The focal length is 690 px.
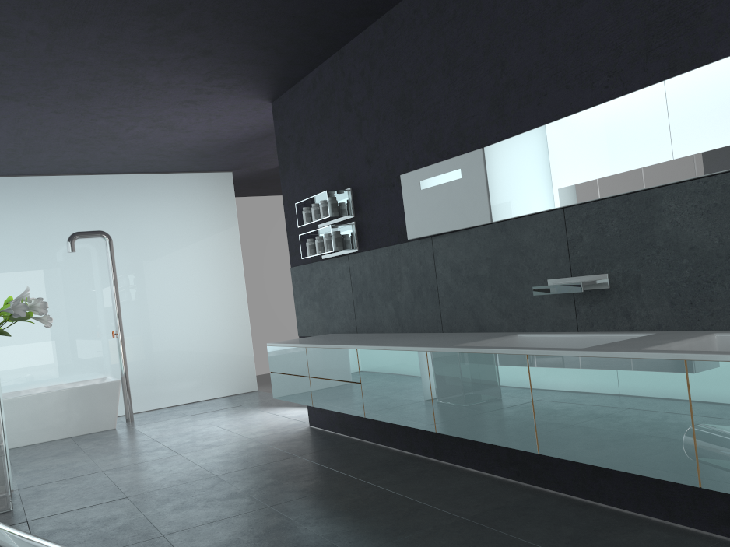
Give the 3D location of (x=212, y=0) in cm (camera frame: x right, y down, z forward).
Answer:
(-114, -204, 520)

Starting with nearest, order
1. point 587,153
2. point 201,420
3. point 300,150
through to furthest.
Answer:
point 587,153
point 300,150
point 201,420

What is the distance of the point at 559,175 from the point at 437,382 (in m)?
1.50

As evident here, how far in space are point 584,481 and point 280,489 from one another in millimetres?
2365

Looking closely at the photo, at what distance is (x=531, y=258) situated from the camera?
181 inches

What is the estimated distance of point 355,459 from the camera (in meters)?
6.15

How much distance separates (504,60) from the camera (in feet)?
15.4

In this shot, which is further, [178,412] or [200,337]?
[200,337]

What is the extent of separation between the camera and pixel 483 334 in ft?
16.1

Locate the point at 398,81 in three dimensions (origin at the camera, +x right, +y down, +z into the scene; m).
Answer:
(0.28, -1.60, 5.78)

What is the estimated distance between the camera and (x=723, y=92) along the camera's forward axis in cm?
336

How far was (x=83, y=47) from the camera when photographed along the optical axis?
5757 millimetres

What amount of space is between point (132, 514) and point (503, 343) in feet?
10.2

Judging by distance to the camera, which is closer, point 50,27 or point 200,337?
point 50,27

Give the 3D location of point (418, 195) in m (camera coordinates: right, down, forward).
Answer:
(0.42, -0.62, 5.49)

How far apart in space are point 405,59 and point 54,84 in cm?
339

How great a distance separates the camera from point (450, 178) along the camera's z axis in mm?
5179

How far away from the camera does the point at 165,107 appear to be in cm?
772

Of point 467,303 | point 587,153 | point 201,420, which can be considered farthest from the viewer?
point 201,420

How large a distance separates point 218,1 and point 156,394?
7243 mm

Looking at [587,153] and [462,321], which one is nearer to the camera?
[587,153]

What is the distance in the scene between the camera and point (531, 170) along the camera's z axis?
14.8 feet
